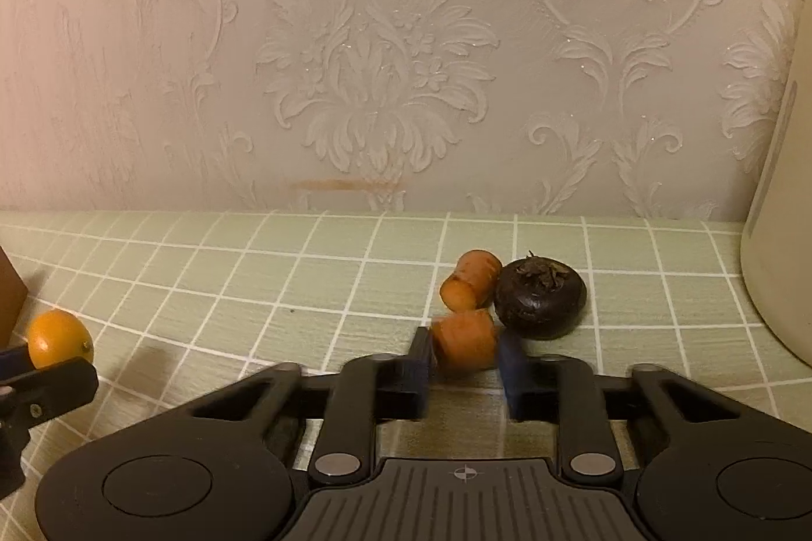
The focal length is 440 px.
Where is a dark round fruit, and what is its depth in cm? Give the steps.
Location: (539, 293)
Opposite edges: (496, 286), (582, 310)
Span in the image = √((582 − 496)² + (310 − 286)²) = 89 px
Real span ≈ 3.7 cm
Depth = focal length × real span / span in the image = 440 × 3.7 / 89 = 18.3 cm
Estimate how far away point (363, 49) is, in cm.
21.4
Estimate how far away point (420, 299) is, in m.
0.20
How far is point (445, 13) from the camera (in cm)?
19.8
